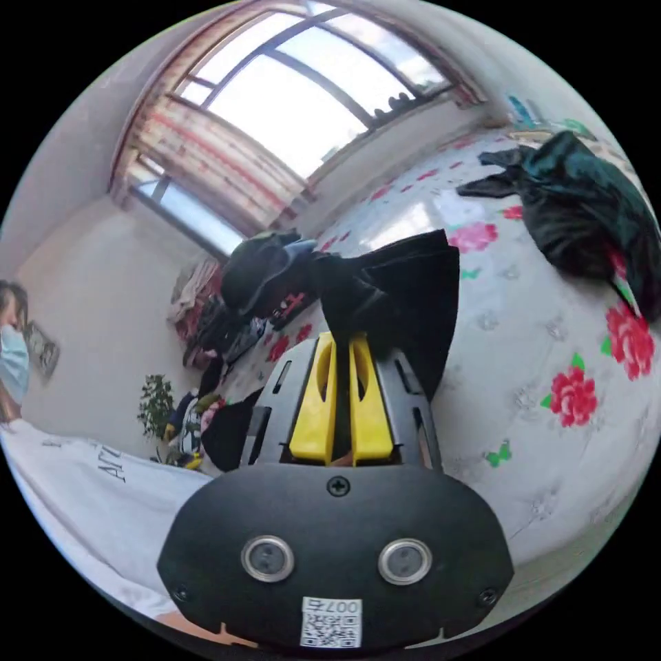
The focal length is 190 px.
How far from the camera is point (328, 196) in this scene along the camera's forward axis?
1564 mm

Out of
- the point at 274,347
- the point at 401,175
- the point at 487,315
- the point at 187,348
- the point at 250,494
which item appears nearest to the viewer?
the point at 250,494

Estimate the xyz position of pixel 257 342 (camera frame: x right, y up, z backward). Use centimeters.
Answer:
(-47.9, -3.7, -118.5)

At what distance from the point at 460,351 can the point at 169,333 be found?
232.4cm

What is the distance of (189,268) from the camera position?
168.3 cm

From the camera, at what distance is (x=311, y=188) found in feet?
4.958

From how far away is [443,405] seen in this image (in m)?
0.288

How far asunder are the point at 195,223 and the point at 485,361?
2493 mm

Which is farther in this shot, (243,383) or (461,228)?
(243,383)

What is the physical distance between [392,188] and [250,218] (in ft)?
4.627

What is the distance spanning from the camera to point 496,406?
22.4 cm

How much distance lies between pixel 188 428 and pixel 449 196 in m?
1.745

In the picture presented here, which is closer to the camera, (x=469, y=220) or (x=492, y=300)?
(x=492, y=300)

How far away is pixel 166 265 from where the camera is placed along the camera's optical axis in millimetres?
1700

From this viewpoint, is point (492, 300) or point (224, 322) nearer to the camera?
point (492, 300)

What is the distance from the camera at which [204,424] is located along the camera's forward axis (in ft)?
3.020

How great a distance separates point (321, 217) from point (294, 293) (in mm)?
1271

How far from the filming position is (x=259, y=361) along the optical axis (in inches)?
38.60

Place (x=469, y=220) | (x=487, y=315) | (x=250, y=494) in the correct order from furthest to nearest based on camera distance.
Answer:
(x=469, y=220) → (x=487, y=315) → (x=250, y=494)

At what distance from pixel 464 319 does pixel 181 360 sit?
7.357 feet

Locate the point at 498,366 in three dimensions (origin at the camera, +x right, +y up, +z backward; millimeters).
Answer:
(277, -50, -251)

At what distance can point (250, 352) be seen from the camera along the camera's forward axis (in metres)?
1.176

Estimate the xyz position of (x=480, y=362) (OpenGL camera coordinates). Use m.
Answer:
(0.258, -0.045, -0.279)
